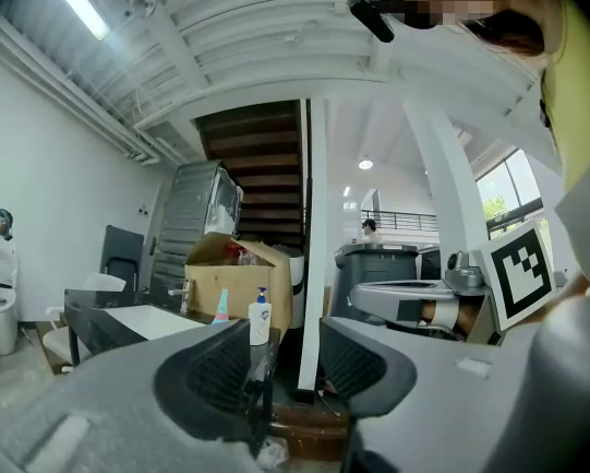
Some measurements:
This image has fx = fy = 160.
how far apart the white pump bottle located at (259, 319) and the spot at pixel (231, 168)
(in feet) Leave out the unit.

6.6

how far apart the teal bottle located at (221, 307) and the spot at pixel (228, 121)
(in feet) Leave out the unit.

6.7

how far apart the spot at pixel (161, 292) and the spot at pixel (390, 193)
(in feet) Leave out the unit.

26.7

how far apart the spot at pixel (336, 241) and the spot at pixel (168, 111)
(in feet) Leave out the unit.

8.1

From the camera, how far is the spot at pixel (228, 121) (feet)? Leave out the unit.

5.2

